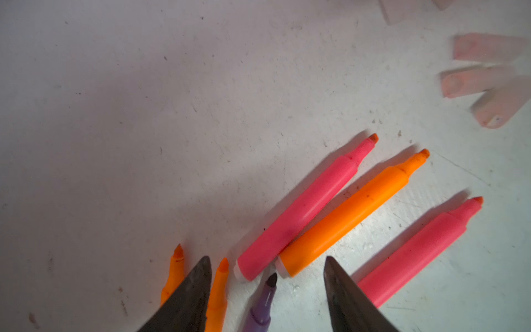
Q: in the end effector's frame, how should the end effector translate to align with the hot pink pen near x=388, y=278?
(a) right 0.08 m, down 0.02 m
(b) left 0.08 m, down 0.02 m
(c) right 0.08 m, up 0.02 m
(d) left 0.08 m, up 0.02 m
Answer: a
Is 0.061 m more than the distance from the fingertips to the orange pen near x=301, y=253?
(a) Yes
(b) No
Answer: a
find the forward offset of the hot pink pen near x=388, y=278 from the fingertips along the approach axis
In m, please. A rough figure will do.
Answer: 0.01 m
